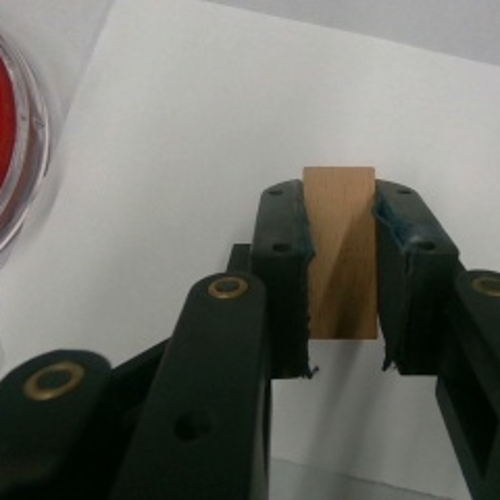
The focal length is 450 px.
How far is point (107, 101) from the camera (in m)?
0.118
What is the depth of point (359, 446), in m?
0.108
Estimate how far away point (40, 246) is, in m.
0.114
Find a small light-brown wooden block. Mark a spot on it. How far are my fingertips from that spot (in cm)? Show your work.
Where the fingertips would meet: pixel (332, 230), depth ≈ 10.8 cm
Small light-brown wooden block: pixel (338, 186), depth ≈ 10.1 cm
Forward = object depth - fingertip depth = 10.1 - 10.8 = -0.7 cm
Right of the fingertips ≈ 0.1 cm
Down from the fingertips ≈ -1.0 cm
Total distance = sqrt(forward^2 + right^2 + down^2) = sqrt((-0.7)^2 + 0.1^2 + (-1.0)^2) = 1.2 cm
